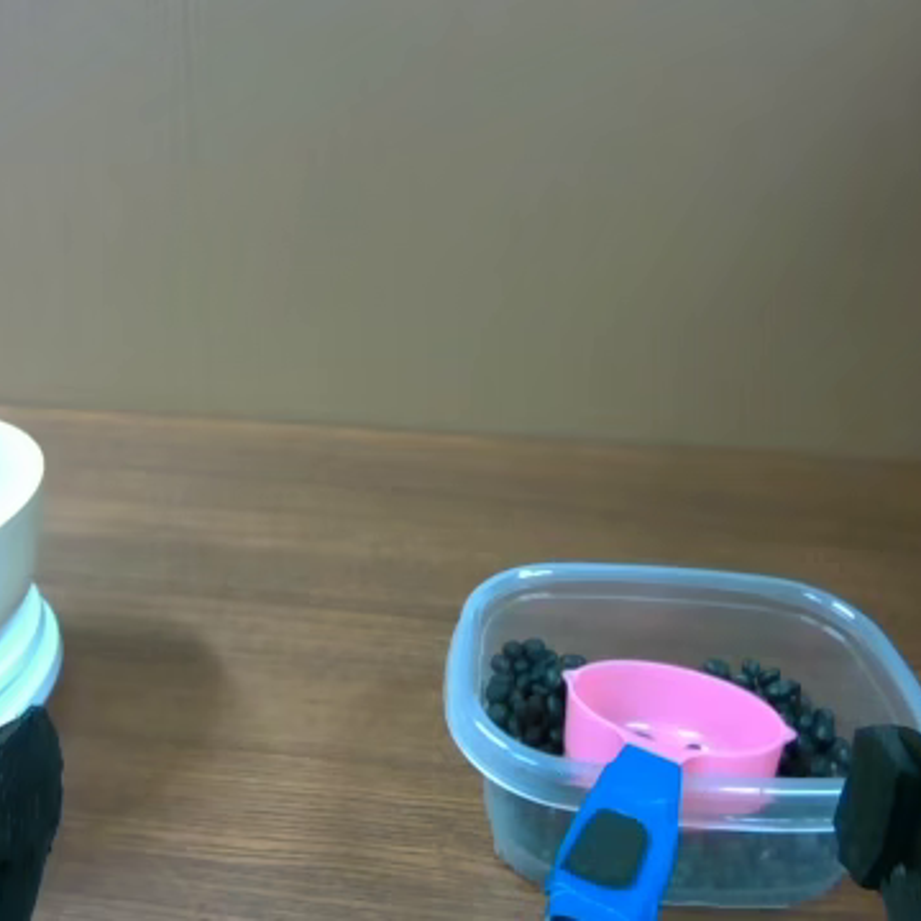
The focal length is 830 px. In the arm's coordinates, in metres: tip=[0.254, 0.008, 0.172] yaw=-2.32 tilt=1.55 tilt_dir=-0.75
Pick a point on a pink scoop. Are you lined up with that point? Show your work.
Pink scoop: pixel (663, 707)
Spot straight below the gripper: below the picture
Error right in the picture ≈ 0.083 m
Error up in the picture ≈ 0.174 m
Picture right, in the arm's axes = (cos(yaw), sin(yaw)) = (cos(-2.32), sin(-2.32)) = (-0.681, -0.732)
Picture up, in the arm's axes = (-sin(yaw), cos(yaw)) = (0.732, -0.681)
Move = error right * picture right + error up * picture up = 0.083 * (-0.681, -0.732) + 0.174 * (0.732, -0.681) = (0.071, -0.179) m
Goal = tip + move = (0.254, 0.008) + (0.071, -0.179) = (0.325, -0.171) m
Distance to move = sqrt(0.071^2 + (-0.179)^2) = 0.193 m
Lined up (within 0.02 m)? 0.193 >= 0.02, so no
